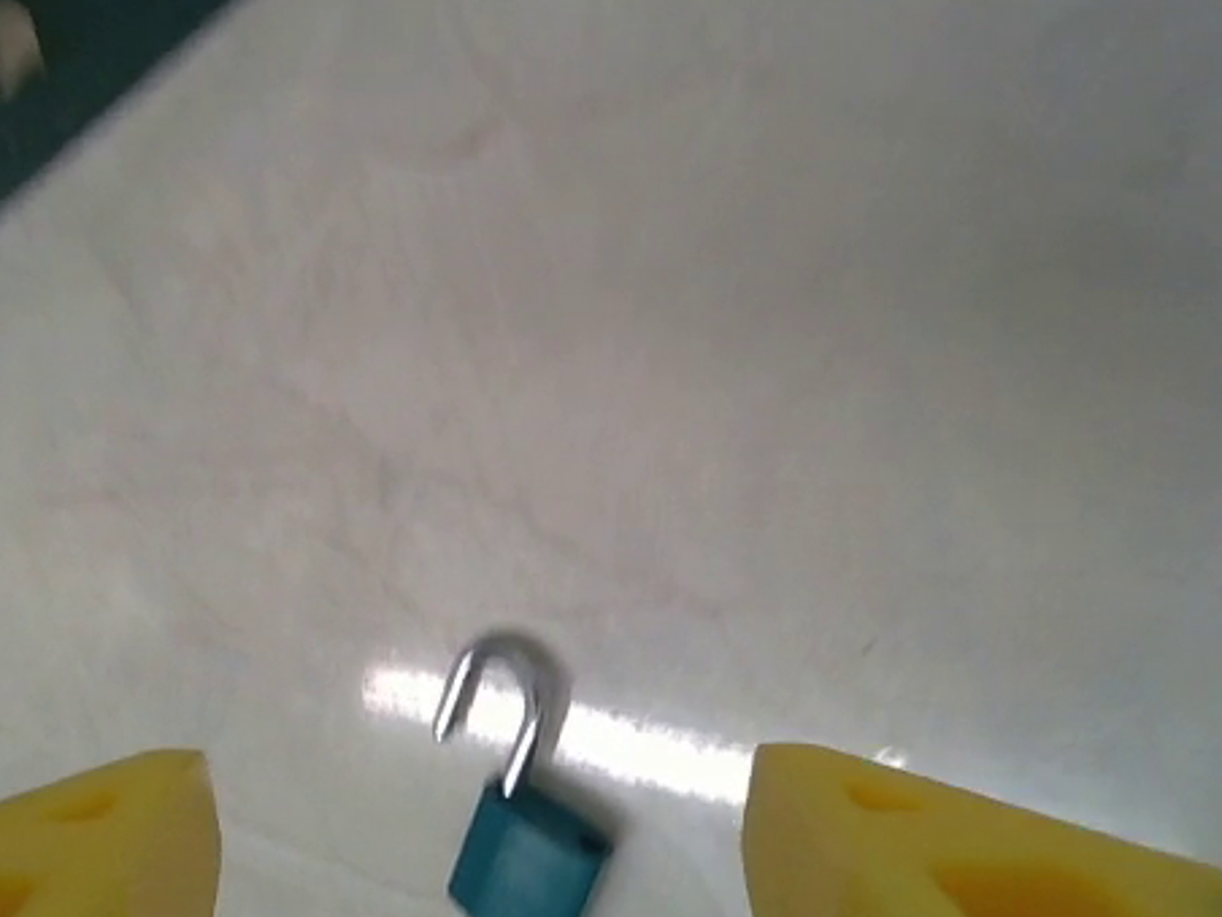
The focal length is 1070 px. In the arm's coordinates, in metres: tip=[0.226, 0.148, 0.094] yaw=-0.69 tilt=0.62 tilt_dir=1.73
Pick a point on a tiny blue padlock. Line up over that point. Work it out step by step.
Tiny blue padlock: at (531, 872)
Going straight down, the gripper lands at: (733, 585)
Offset right in the image: about -0.032 m
Offset up in the image: about -0.051 m
Image right, in the arm's axes = (cos(yaw), sin(yaw)) = (cos(-0.69), sin(-0.69)) = (0.771, -0.637)
Image up, in the arm's axes = (-sin(yaw), cos(yaw)) = (0.637, 0.771)
Move = offset right * image right + offset up * image up = -0.032 * (0.771, -0.637) + (-0.051) * (0.637, 0.771) = (-0.057, -0.019) m
New position = tip + move = (0.226, 0.148) + (-0.057, -0.019) = (0.169, 0.129) m
Distance to move = sqrt((-0.057)^2 + (-0.019)^2) = 0.060 m
Lined up already (within 0.02 m)? 0.060 >= 0.02, so no
